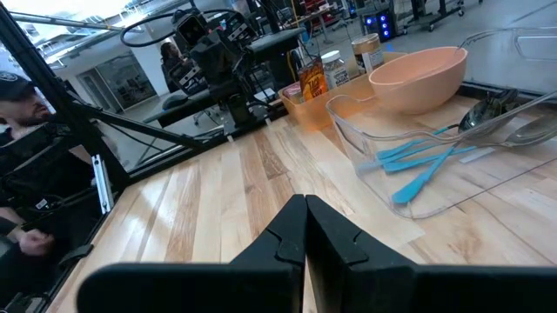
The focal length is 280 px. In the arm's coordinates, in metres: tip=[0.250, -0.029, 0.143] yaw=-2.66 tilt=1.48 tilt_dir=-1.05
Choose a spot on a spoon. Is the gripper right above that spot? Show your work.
Spoon: at (538, 130)
Spot straight below the gripper: below the image
Error right in the image ≈ 0.253 m
Error up in the image ≈ 0.221 m
Image right, in the arm's axes = (cos(yaw), sin(yaw)) = (cos(-2.66), sin(-2.66)) = (-0.886, -0.463)
Image up, in the arm's axes = (-sin(yaw), cos(yaw)) = (0.463, -0.886)
Move = error right · image right + error up · image up = 0.253 · (-0.886, -0.463) + 0.221 · (0.463, -0.886) = (-0.122, -0.313) m
Goal = tip + move = (0.250, -0.029) + (-0.122, -0.313) = (0.128, -0.342) m
Length of the move = √((-0.122)² + (-0.313)²) = 0.336 m
Lined up (within 0.02 m)? 0.336 ≥ 0.02, so no
